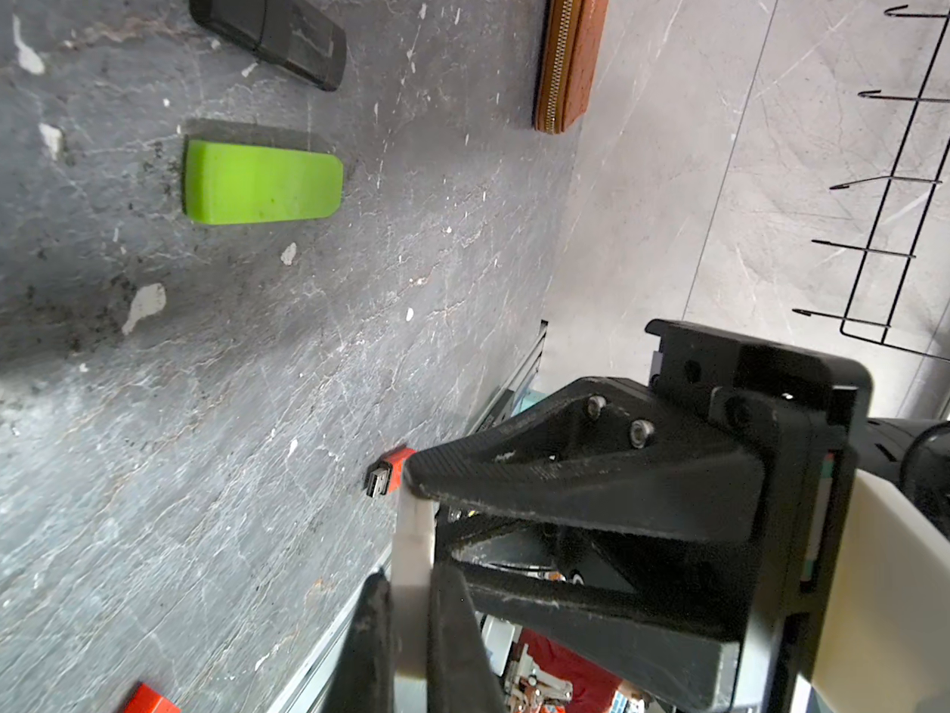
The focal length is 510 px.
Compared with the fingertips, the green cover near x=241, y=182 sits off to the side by 4 centimetres left.
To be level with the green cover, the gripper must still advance 6 centimetres.
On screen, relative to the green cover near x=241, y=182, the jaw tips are lower.
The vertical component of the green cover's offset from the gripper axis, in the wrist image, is 6 centimetres up.
